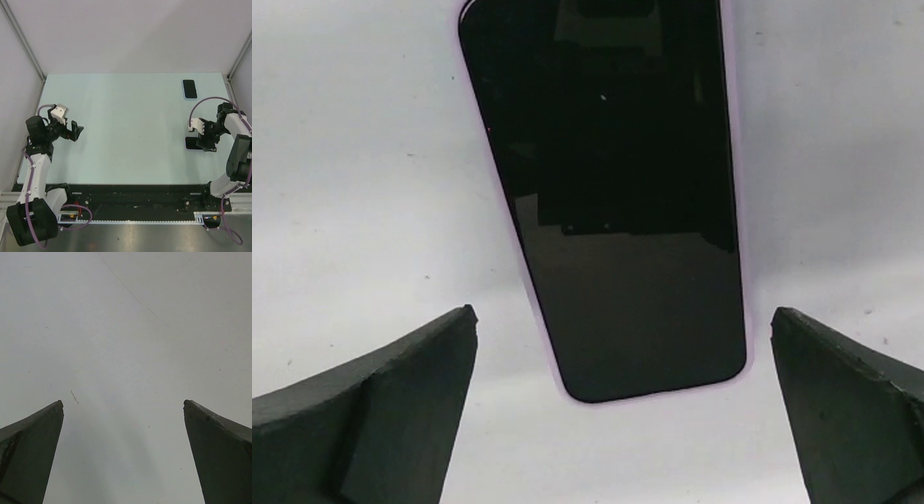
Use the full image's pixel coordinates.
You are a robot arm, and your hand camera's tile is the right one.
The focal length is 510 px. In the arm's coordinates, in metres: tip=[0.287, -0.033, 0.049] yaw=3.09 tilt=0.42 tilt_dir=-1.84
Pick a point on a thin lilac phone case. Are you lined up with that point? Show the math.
Thin lilac phone case: pixel (722, 20)
Spot straight below the gripper: (615, 267)
Error right in the picture ~ 0.031 m
Error up in the picture ~ 0.077 m
Picture right, in the arm's axes = (cos(yaw), sin(yaw)) = (cos(3.09), sin(3.09)) = (-0.999, 0.052)
Picture up, in the arm's axes = (-sin(yaw), cos(yaw)) = (-0.052, -0.999)
Move = error right * picture right + error up * picture up = 0.031 * (-0.999, 0.052) + 0.077 * (-0.052, -0.999) = (-0.035, -0.075) m
Goal = tip + move = (0.287, -0.033) + (-0.035, -0.075) = (0.252, -0.108) m
Distance to move = sqrt((-0.035)**2 + (-0.075)**2) = 0.083 m
Lined up (within 0.02 m)? 0.083 >= 0.02, so no
